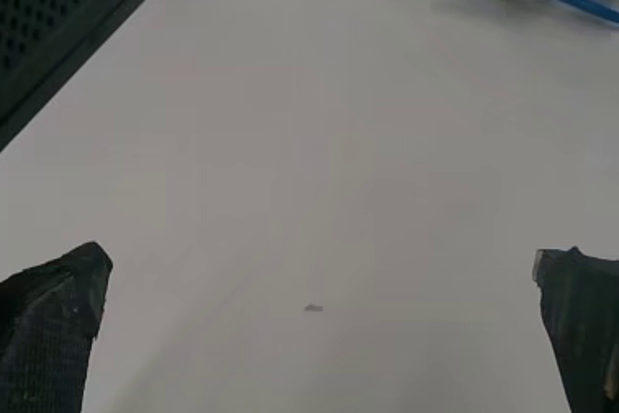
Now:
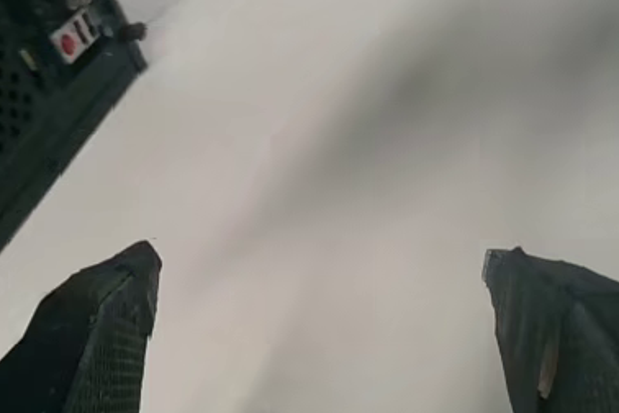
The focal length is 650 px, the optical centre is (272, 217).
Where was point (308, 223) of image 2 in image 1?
[343, 155]
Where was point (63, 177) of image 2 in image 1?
[100, 52]
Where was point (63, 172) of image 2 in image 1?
[100, 47]
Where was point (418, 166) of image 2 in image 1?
[434, 132]
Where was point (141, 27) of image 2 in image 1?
out of view
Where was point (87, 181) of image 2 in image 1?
[127, 62]
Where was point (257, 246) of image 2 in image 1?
[299, 163]
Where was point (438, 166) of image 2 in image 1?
[449, 137]
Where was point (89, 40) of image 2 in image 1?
out of view
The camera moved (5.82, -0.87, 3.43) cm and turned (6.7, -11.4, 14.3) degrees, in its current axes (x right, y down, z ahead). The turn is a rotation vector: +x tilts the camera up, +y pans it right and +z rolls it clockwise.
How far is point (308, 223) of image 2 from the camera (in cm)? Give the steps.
Same point in image 1: (343, 155)
Lens distortion: small
Without the rotation = (343, 155) rotated by (-6.7, 11.4, -14.3) degrees = (468, 197)
Shift in x = 468 − 308 = 160 px
Pixels from centre = 468 − 272 = 196 px
Depth = (focal length × move right − pixels from centre × move ahead) ÷ shift = (650 × 5.82 − 196 × 3.43) ÷ 160 = (3783 − 672.28) ÷ 160 = 3110.72 ÷ 160 = 19.4 cm
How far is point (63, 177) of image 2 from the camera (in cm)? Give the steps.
Same point in image 1: (100, 52)
Lens distortion: small
Without the rotation = (100, 52) rotated by (-6.7, 11.4, -14.3) degrees = (210, 164)
Shift in x = 210 − 63 = 147 px
Pixels from centre = 210 − 272 = -62 px
Depth = (focal length × move right − pixels from centre × move ahead) ÷ shift = (650 × 5.82 − (-62) × 3.43) ÷ 147 = (3783 − (-212.66)) ÷ 147 = 3995.66 ÷ 147 = 27.2 cm
